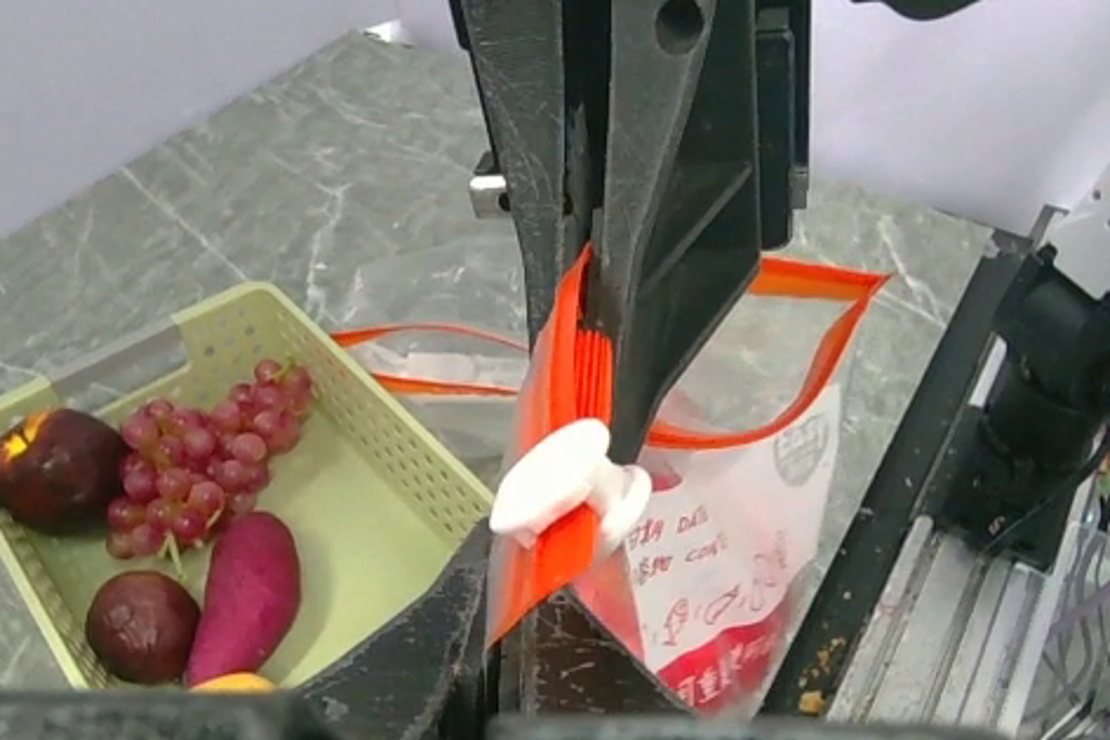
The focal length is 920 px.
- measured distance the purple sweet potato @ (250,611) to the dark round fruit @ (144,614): 5.2 cm
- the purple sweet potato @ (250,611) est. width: 4.8 cm
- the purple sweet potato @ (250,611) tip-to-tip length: 9.1 cm
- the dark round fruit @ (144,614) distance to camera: 47.2 cm
